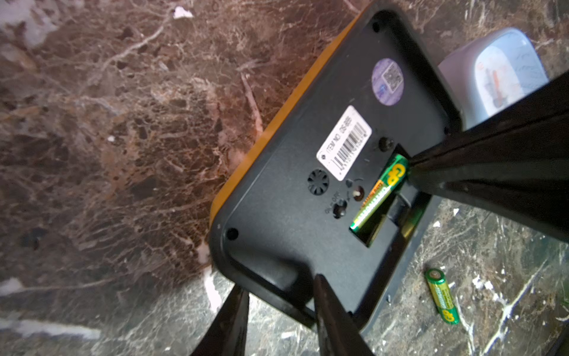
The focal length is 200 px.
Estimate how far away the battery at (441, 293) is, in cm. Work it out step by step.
True size ≈ 5.0 cm
Edges: (432, 268), (452, 324)
Size in pixels = √((452 - 432)² + (324 - 268)²) = 59 px
Depth = focal length · true size / size in pixels = 200 · 5.0 / 59 = 16.9 cm
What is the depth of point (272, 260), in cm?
9.0
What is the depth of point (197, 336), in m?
0.112
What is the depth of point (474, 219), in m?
0.200
